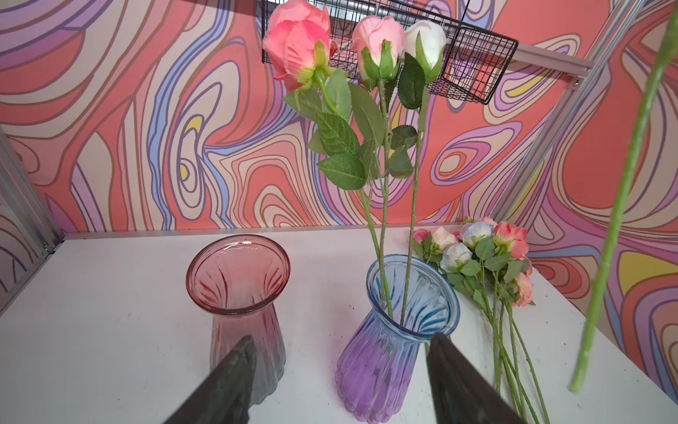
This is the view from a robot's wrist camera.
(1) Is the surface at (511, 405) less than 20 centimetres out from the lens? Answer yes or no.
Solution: no
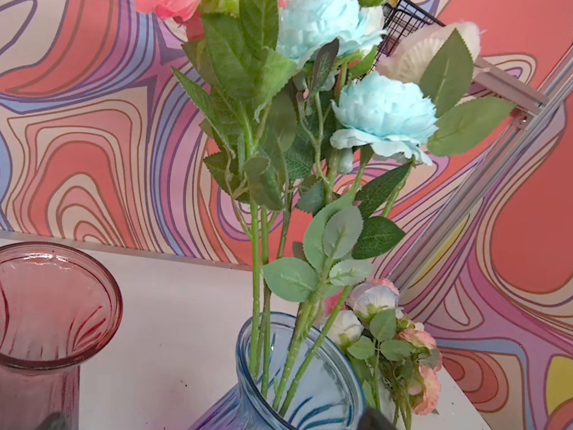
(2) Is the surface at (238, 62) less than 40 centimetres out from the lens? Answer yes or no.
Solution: yes
